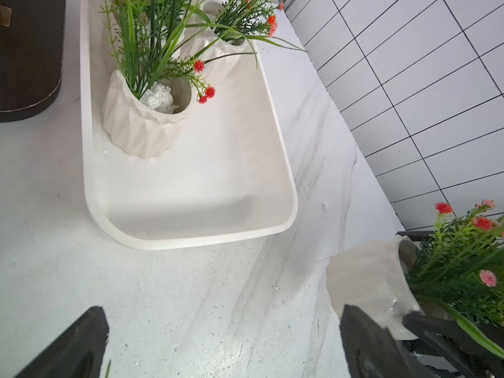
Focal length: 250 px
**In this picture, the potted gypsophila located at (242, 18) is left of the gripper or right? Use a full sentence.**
To line up with the potted gypsophila located at (242, 18), the gripper must shift right.

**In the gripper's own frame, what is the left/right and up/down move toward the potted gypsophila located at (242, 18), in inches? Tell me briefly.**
Move 1.3 inches to the right and 4.5 inches up.

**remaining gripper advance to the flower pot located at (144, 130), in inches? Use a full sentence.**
The along-axis distance from the fingertips to the flower pot located at (144, 130) works out to 7.3 inches.

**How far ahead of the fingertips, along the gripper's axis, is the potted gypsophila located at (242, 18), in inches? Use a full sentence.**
Ignoring sideways offset, the potted gypsophila located at (242, 18) is ahead of the fingertips along the approach axis by 12.3 inches.

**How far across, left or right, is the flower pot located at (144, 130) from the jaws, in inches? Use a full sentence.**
To line the gripper up with the flower pot located at (144, 130), it needs to move 3.0 inches to the left.

